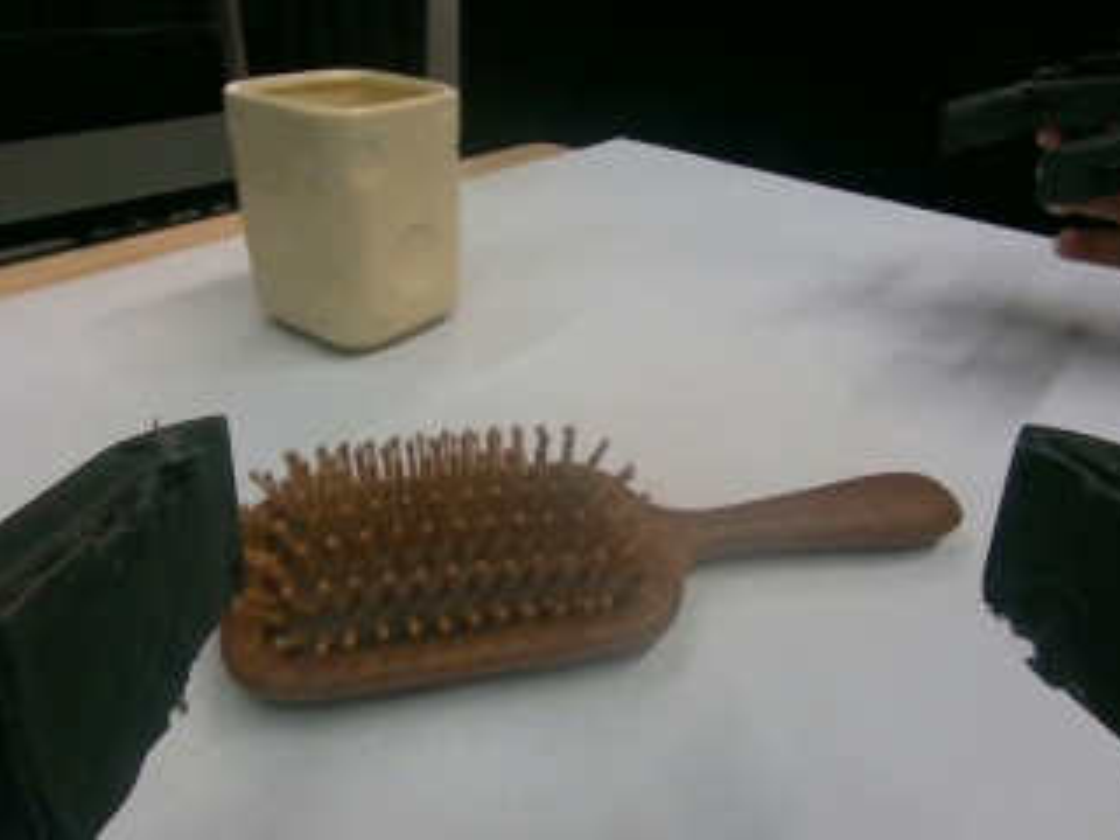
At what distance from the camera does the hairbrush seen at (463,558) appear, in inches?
Roughly 8.2 inches from the viewpoint.
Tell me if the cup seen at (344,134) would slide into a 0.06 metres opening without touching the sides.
No.
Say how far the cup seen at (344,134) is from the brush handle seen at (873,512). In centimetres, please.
About 24.2 centimetres, straight-line.
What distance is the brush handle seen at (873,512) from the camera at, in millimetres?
Approximately 253 millimetres.
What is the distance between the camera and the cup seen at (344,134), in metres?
The depth is 0.301 metres.
